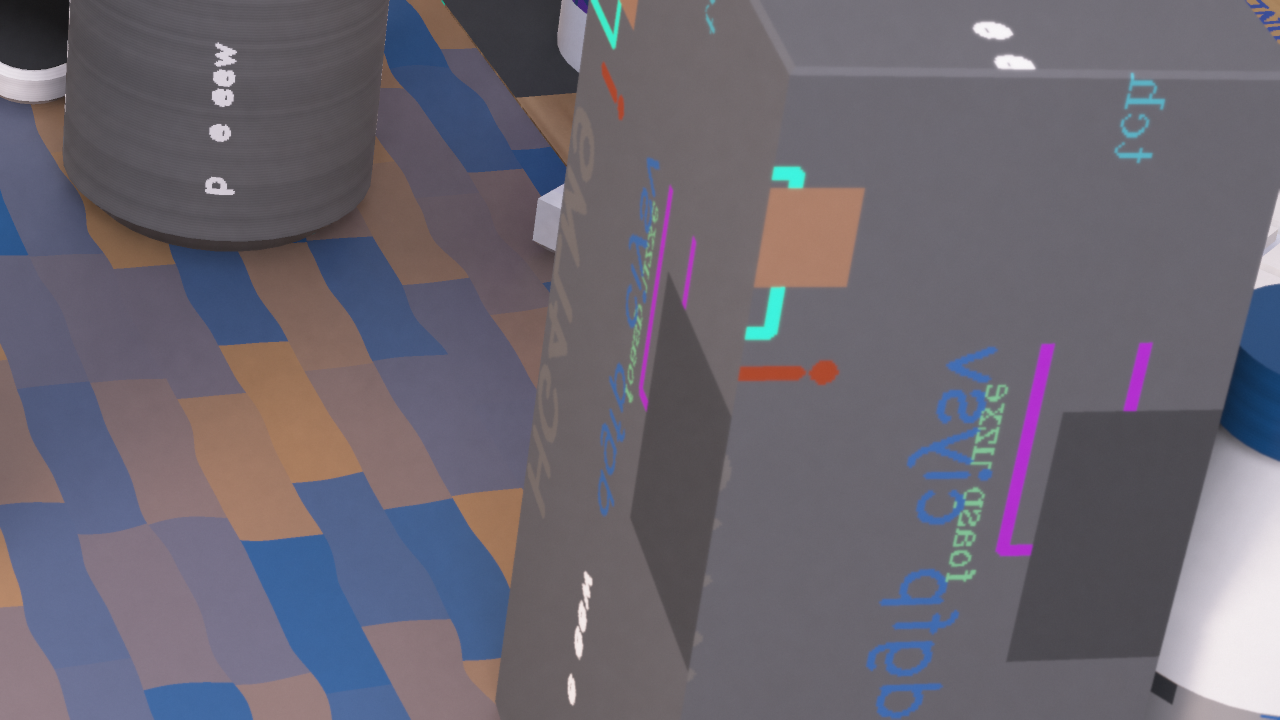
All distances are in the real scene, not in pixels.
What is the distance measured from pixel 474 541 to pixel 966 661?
169mm

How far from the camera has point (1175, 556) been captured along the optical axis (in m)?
0.484

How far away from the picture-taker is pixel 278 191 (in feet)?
2.299

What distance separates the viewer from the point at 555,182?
75.4cm

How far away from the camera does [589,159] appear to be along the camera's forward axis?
527 millimetres

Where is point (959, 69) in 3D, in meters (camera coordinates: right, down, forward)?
(0.040, -0.036, 0.433)

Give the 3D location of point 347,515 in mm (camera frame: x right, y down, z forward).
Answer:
(-53, 28, 638)

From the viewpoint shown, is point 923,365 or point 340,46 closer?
point 923,365

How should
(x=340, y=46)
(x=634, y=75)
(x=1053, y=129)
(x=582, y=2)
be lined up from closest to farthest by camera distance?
1. (x=1053, y=129)
2. (x=634, y=75)
3. (x=340, y=46)
4. (x=582, y=2)

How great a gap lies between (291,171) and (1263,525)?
0.883 ft

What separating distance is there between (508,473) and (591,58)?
0.488 feet

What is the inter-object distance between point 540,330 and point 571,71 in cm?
11.3

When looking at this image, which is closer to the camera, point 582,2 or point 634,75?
point 634,75

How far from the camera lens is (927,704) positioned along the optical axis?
0.488 meters

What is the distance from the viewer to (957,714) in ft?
1.609

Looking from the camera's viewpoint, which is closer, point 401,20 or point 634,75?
point 634,75

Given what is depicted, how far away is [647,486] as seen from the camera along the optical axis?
49.6 centimetres

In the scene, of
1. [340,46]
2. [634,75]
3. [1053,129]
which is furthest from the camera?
[340,46]

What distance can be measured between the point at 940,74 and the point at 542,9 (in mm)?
397

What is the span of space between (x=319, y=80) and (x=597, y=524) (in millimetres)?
194

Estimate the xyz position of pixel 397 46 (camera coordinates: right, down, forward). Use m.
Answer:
(-0.055, -0.072, 0.798)

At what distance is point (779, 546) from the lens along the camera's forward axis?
46.7 cm

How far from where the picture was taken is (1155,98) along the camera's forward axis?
0.441 metres
